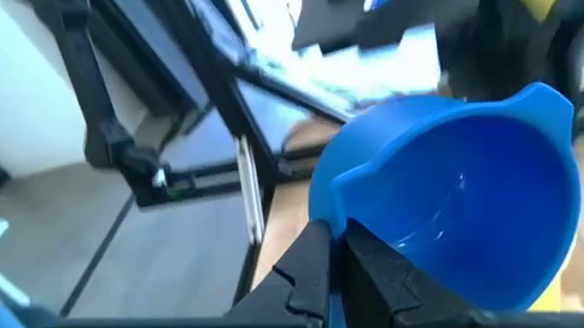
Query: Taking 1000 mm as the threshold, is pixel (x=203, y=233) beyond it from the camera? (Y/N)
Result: Y
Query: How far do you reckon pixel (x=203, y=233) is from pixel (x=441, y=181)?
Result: 1920 mm
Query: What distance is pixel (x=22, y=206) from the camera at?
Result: 3024 mm
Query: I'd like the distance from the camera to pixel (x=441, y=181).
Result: 146 mm
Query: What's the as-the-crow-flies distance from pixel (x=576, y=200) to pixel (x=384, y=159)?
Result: 63 mm
